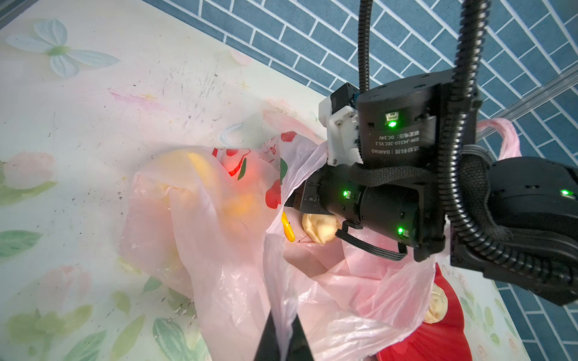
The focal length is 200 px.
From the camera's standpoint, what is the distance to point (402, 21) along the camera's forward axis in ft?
1.587

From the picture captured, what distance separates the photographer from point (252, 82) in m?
0.473

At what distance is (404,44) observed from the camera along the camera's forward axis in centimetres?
52.3

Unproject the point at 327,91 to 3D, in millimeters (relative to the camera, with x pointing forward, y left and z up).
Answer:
(632, -144, 309)

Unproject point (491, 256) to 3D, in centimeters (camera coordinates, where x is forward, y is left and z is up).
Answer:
(10.4, -10.8, -2.8)

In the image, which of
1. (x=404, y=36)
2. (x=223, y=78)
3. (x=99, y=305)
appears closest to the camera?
(x=99, y=305)

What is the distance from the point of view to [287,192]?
0.206 meters

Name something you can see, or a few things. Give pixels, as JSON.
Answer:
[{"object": "yellow banana", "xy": [287, 229]}, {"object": "pink translucent plastic bag", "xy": [225, 265]}]

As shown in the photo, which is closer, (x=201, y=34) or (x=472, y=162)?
(x=472, y=162)

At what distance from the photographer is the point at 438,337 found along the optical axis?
34.4 centimetres

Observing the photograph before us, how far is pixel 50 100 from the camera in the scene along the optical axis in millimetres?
267

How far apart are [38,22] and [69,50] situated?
2.26 inches

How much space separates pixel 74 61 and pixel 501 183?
20.16 inches

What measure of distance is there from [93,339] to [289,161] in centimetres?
24.9

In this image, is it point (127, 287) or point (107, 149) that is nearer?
point (127, 287)

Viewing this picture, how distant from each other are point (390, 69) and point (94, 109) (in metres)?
0.681

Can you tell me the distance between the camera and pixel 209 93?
0.399m

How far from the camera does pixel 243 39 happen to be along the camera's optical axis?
515 mm
